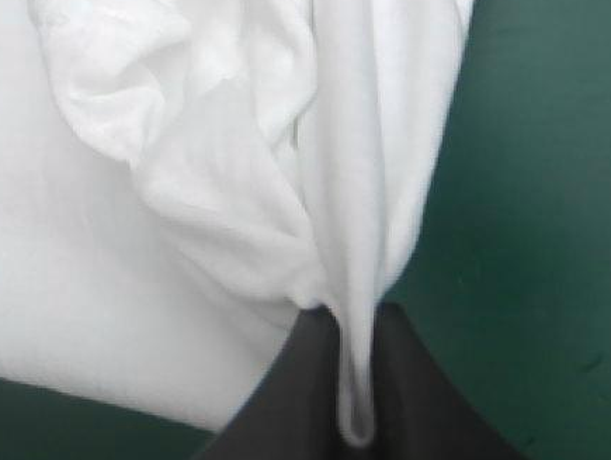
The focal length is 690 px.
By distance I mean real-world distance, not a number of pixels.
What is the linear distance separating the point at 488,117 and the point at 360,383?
13.1 centimetres

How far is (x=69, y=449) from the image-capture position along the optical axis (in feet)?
0.868

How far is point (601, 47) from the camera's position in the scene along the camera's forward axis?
8.07 inches

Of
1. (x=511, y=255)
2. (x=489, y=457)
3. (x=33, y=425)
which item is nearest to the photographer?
(x=489, y=457)

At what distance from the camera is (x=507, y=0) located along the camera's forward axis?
0.209 metres

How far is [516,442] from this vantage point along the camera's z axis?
227 mm

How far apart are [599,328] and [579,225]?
3.3cm

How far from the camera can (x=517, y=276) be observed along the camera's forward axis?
0.221 metres

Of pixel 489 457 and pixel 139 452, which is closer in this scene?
pixel 489 457

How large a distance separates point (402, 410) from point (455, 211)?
0.144m

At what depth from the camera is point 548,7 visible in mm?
207

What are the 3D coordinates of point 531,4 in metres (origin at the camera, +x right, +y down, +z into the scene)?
(0.070, -0.069, 0.208)

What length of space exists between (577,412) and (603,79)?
0.105 m

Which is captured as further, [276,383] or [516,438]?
[516,438]

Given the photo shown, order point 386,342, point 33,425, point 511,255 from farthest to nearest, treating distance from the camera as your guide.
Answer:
point 33,425
point 511,255
point 386,342

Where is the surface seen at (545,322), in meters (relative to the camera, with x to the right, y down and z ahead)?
(0.076, 0.029, 0.221)

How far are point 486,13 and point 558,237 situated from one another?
74 mm

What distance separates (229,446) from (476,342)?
160 millimetres

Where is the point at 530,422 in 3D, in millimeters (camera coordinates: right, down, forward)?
(72, 61, 226)

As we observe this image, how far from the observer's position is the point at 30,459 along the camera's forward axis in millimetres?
269

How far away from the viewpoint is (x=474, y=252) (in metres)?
0.222

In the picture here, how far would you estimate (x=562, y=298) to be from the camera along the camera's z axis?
0.218 meters
